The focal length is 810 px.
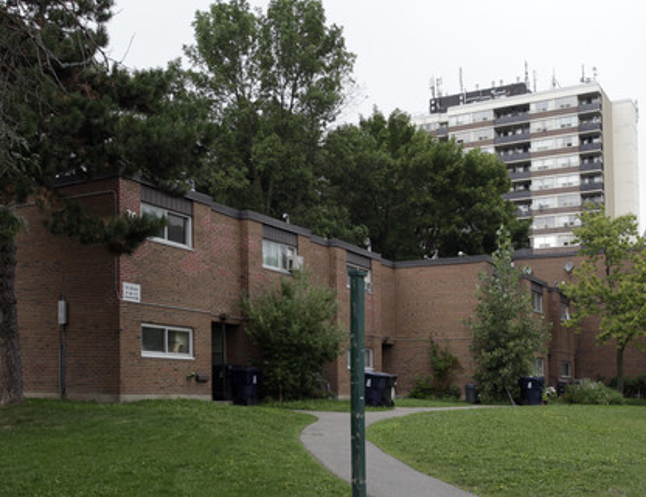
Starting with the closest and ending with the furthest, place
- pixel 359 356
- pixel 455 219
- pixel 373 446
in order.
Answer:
pixel 359 356
pixel 373 446
pixel 455 219

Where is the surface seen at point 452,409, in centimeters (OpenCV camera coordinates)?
(386, 479, 2424)

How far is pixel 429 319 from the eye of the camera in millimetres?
34292

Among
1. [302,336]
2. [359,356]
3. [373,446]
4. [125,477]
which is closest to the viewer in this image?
[359,356]

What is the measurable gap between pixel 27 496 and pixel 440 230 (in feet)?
137

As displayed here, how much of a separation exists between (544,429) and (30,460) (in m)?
10.2

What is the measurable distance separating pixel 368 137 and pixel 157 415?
107ft

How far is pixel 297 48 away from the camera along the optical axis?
4147 cm

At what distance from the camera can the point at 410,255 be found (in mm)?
49512

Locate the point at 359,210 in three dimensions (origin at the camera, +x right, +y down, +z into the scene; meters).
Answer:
(2.19, -2.30, 49.08)

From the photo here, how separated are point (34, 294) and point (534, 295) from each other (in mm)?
26128

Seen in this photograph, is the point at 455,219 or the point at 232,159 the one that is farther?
the point at 455,219

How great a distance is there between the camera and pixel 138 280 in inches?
761

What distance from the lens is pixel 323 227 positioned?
41357 millimetres

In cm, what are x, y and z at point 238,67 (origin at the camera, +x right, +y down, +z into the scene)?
(-440, -939, 4224)

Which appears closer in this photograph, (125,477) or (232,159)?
(125,477)

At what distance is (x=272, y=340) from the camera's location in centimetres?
2293

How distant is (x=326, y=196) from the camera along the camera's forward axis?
4566 centimetres

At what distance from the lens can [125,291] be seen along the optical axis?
1878 cm

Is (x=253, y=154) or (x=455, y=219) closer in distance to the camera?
(x=253, y=154)

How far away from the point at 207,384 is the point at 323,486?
12.0 metres

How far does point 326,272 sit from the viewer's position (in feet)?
95.3

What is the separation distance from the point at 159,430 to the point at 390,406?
12.7 meters
